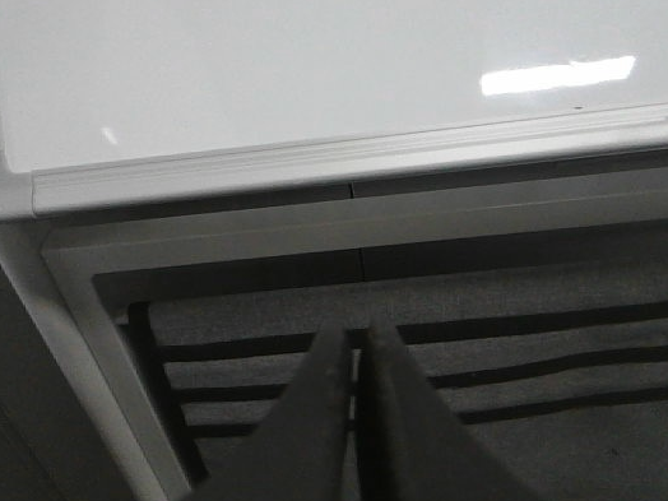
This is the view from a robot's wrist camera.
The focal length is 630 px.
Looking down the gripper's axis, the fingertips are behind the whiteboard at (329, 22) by 177 millimeters.
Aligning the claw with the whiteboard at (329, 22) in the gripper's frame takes 8 millimeters left and 44 millimeters up.
